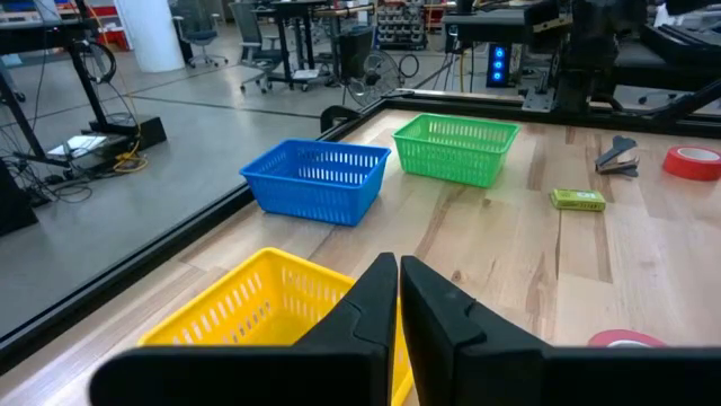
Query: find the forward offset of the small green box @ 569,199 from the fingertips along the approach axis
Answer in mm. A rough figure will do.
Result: 255
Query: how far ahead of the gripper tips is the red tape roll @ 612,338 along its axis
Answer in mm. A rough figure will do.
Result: 99
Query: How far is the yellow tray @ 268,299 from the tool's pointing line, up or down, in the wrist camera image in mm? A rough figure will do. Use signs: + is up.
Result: -118
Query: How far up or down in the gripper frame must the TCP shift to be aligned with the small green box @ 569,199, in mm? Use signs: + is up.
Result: -65
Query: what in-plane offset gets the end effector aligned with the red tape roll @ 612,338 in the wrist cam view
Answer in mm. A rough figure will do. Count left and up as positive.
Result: [-154, -109]
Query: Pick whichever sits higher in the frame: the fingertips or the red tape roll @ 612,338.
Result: the fingertips
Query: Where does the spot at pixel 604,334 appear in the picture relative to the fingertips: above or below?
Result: below
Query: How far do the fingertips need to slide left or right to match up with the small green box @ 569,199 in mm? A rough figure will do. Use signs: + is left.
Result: -199
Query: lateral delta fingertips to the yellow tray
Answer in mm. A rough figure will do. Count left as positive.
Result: +88
